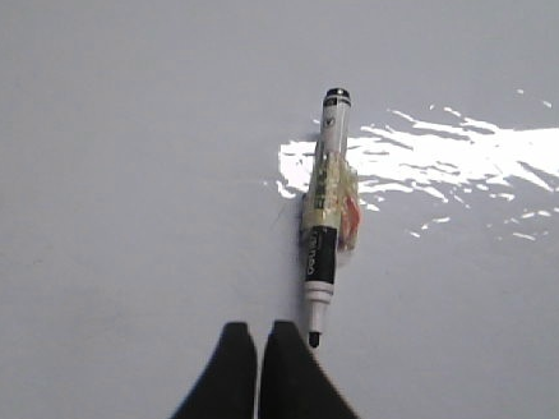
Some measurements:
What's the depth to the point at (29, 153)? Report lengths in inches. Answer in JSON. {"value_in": 13.6}
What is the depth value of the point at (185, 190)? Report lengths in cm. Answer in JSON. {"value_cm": 34.1}
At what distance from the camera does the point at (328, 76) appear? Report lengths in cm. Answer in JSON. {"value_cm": 37.8}
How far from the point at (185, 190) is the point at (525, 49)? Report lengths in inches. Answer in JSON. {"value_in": 8.9}
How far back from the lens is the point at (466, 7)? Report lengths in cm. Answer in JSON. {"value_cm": 40.4}
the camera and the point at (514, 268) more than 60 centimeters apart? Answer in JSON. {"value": false}
